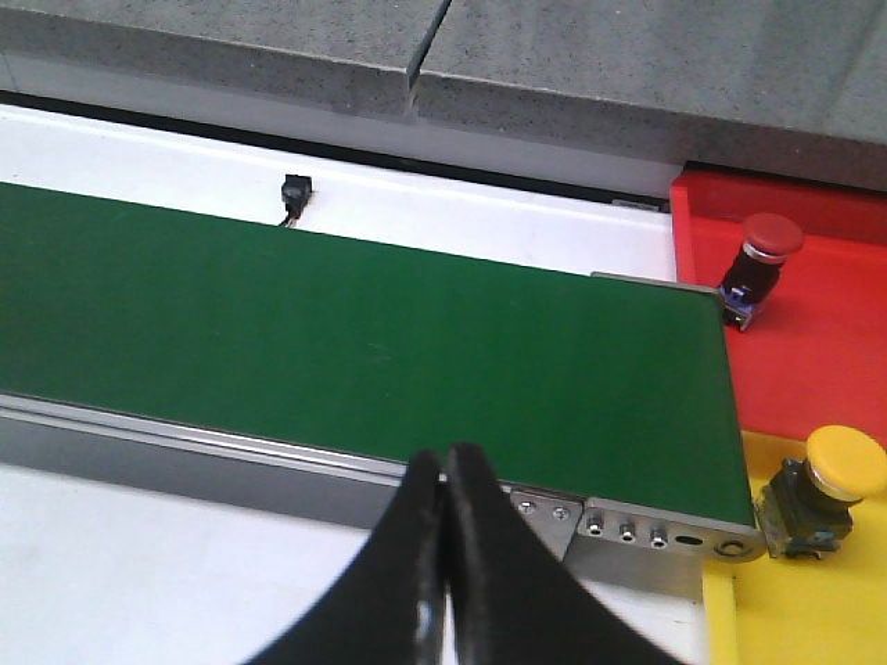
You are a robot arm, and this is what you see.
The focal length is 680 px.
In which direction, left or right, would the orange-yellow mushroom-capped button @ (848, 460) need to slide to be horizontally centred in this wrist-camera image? left
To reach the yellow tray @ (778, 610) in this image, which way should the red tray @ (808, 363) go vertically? down
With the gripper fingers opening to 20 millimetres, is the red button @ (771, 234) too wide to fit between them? yes
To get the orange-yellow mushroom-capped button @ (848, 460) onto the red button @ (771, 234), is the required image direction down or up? up
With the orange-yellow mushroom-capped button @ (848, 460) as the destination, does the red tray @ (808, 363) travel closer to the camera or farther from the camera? closer
